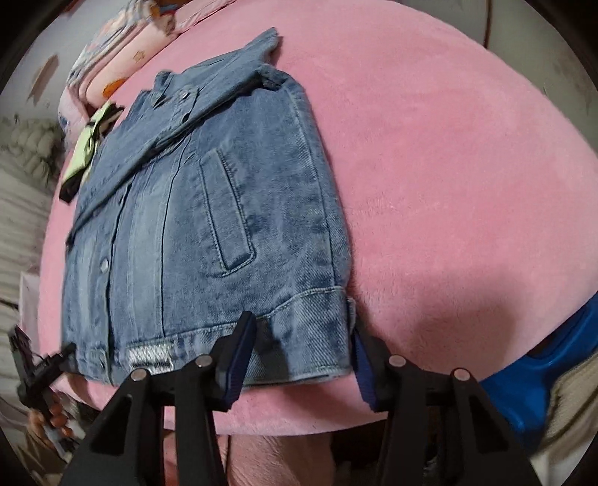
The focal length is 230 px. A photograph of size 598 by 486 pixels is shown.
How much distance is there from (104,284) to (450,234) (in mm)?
329

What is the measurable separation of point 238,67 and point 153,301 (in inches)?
12.51

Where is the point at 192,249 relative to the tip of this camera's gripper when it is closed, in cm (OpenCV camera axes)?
(-7.8, -4.2, 2.4)

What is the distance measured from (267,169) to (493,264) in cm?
15.7

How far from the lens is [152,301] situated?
0.157 meters

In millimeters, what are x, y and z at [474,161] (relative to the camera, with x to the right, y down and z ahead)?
(118, -65, 112)

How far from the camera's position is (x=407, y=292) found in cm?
10.8

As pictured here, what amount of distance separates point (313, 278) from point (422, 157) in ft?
0.350

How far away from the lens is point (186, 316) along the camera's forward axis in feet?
0.449

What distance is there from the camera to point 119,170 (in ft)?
0.856

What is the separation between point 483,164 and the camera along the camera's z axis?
109mm

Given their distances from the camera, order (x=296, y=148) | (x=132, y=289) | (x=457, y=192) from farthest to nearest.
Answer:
(x=132, y=289), (x=296, y=148), (x=457, y=192)

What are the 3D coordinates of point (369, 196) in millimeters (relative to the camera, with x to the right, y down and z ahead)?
(41, -36, 128)

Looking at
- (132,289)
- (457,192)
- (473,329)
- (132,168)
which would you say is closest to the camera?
(473,329)

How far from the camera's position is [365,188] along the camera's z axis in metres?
0.131

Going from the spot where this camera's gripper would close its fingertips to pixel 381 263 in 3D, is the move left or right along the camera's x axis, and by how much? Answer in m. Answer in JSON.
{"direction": "right", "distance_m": 0.042}

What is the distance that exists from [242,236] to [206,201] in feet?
0.175

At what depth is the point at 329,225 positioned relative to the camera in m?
0.120

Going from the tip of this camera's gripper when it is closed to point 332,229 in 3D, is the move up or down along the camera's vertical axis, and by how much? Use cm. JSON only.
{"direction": "up", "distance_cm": 5.1}

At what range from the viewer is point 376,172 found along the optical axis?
13.1 cm

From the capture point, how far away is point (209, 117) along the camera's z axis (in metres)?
0.224

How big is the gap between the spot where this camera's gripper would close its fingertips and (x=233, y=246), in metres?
0.061

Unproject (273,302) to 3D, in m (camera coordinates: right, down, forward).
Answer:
(-0.013, 0.023, 0.115)

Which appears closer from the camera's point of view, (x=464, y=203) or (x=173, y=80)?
(x=464, y=203)

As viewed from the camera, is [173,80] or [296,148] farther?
[173,80]

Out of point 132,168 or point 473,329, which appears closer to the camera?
point 473,329

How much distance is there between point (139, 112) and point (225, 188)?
1.455 feet
